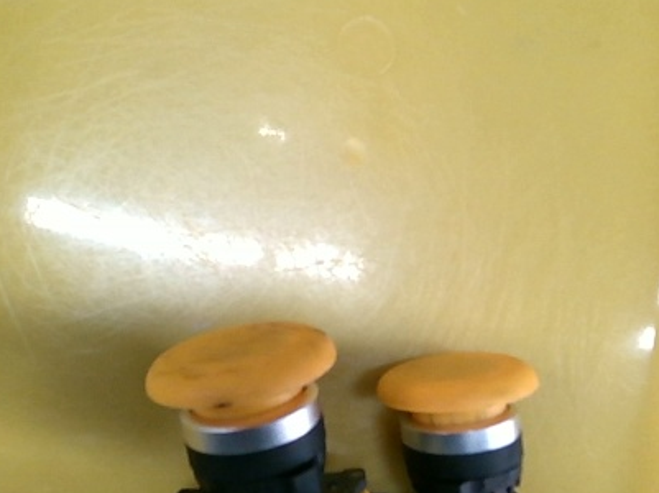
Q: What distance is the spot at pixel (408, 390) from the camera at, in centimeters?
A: 15.2
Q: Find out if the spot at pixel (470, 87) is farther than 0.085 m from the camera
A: yes
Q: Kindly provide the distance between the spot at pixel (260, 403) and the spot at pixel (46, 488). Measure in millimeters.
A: 71
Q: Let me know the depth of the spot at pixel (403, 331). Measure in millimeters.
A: 173
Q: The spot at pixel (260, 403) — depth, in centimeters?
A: 12.4
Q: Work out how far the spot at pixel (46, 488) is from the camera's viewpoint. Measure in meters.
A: 0.154
